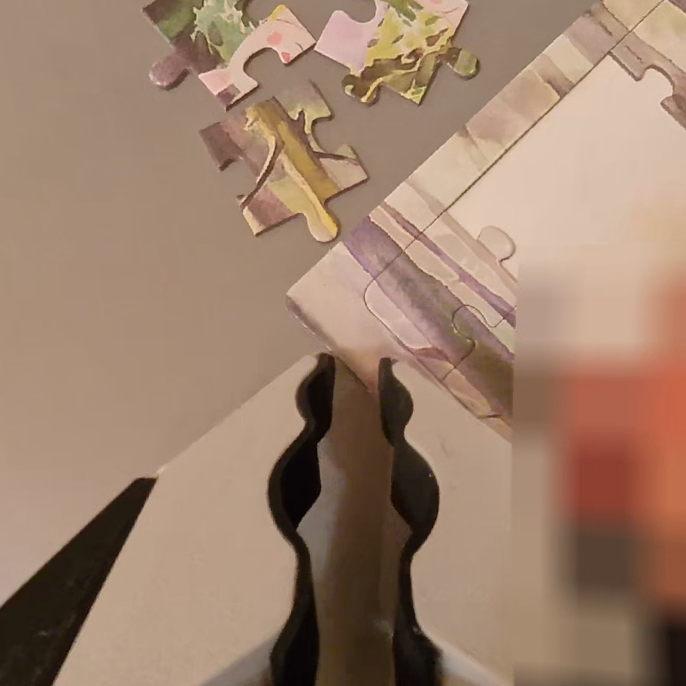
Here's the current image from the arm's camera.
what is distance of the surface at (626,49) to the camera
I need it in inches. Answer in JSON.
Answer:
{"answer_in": 7.2}
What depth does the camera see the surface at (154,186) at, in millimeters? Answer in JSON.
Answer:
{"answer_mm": 166}
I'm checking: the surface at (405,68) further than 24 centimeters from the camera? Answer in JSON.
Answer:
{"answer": false}
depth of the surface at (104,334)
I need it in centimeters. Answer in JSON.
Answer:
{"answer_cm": 15.5}
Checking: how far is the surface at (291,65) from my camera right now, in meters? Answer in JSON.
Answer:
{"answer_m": 0.177}
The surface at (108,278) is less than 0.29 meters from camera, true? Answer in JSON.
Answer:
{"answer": true}
